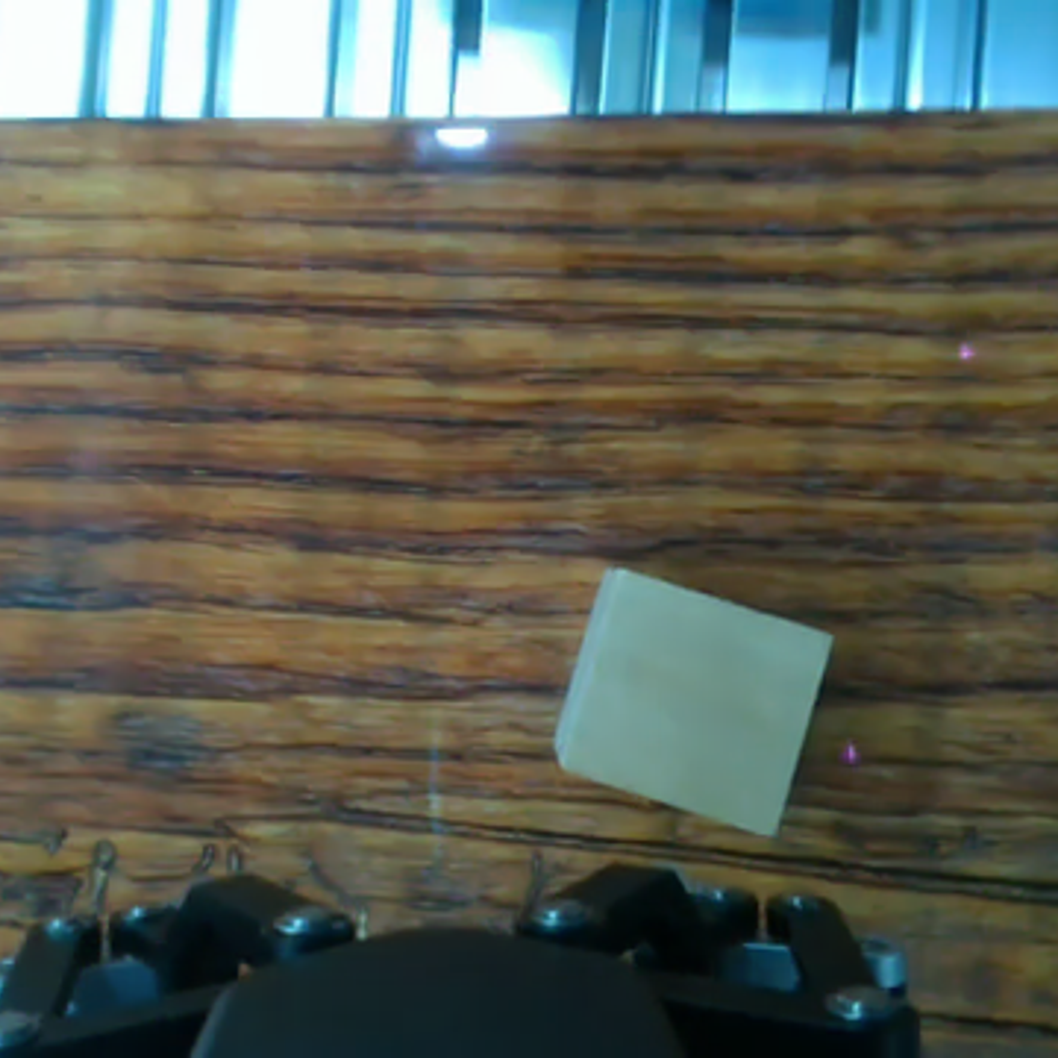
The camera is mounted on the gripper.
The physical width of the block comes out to 64 mm.
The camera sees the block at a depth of 364 mm.
